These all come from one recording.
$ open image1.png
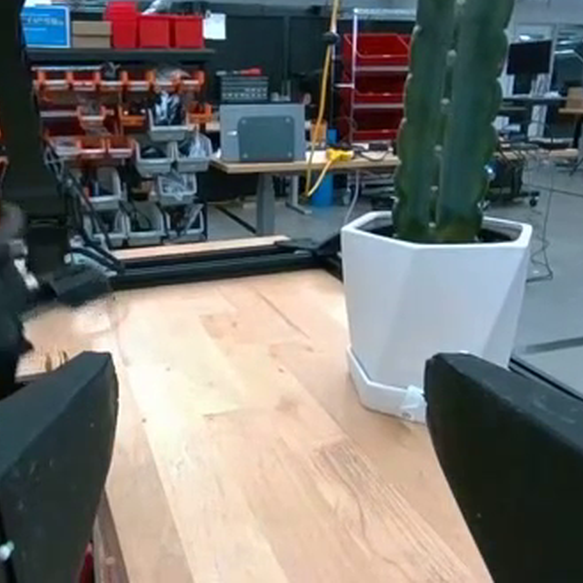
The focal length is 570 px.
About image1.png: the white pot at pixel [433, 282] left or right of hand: right
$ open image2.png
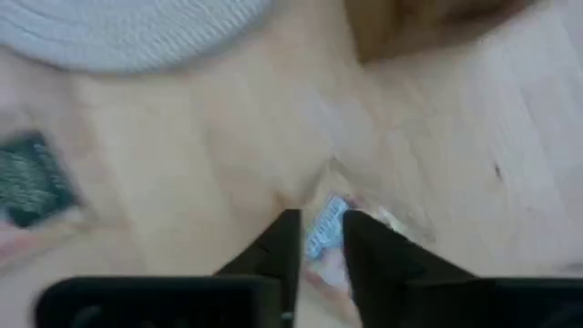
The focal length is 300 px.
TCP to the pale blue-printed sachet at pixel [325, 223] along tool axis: 44 mm
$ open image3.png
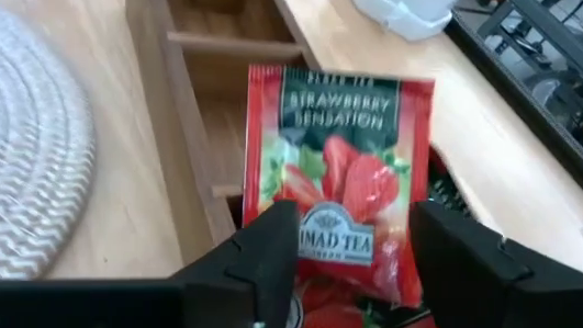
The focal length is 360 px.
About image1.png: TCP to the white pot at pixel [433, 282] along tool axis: 267 mm
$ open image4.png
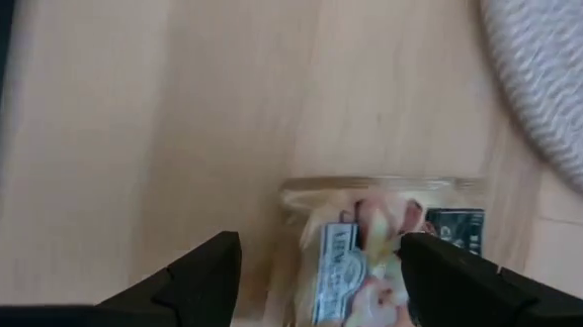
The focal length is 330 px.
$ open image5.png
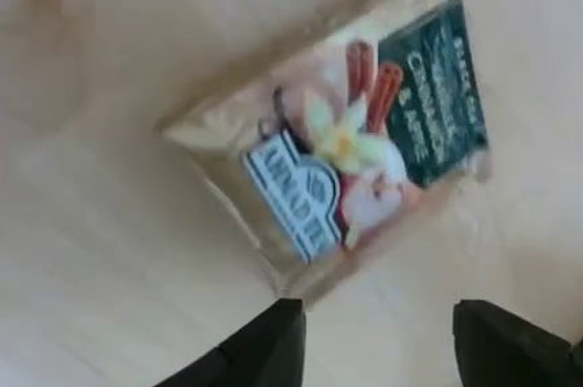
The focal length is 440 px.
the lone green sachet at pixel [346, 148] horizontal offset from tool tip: left by 8 mm
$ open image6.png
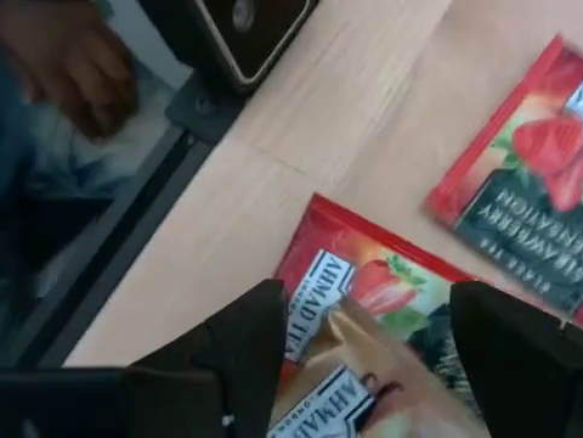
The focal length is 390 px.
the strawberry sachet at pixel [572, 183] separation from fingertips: 69 mm
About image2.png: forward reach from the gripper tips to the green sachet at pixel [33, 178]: 33 mm
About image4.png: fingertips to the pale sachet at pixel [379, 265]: right by 21 mm, down by 11 mm, forward by 1 mm
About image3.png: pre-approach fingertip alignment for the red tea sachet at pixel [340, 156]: left by 4 mm, up by 16 mm
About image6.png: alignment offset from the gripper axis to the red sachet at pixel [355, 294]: left by 4 mm, down by 3 mm
